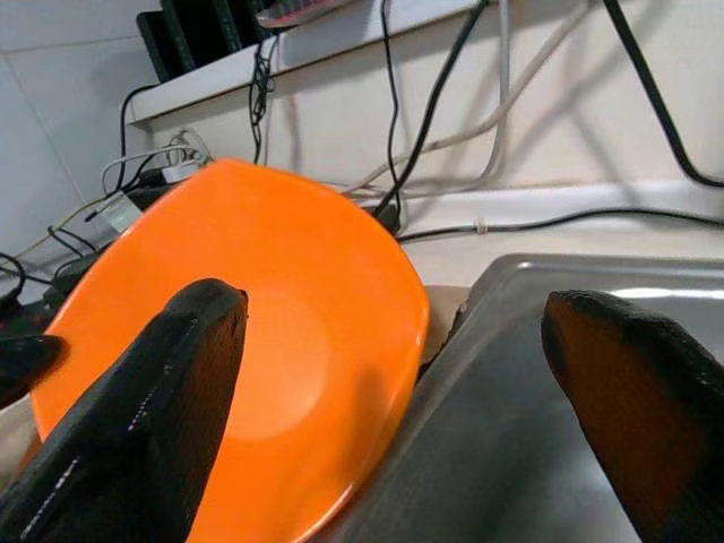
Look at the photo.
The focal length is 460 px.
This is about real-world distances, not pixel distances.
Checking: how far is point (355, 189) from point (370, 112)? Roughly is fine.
9 centimeters

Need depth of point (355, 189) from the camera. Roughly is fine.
52 centimeters

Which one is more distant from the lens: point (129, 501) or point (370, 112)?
point (370, 112)

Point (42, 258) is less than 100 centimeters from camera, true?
yes

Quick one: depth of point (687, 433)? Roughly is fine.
6 centimeters

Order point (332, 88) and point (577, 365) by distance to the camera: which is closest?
point (577, 365)

